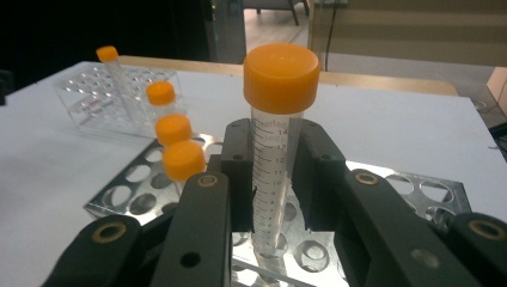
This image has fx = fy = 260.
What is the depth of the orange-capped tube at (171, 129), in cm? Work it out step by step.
True size: about 1.9 cm
Edges: (157, 134), (189, 124)
Apparent size = sqrt((189 - 157)^2 + (134 - 124)^2) = 34 px
Depth = focal length * true size / apparent size = 260 * 1.9 / 34 = 14.5 cm
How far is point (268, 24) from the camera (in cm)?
341.8
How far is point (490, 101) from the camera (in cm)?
161.8
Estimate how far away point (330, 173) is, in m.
0.078
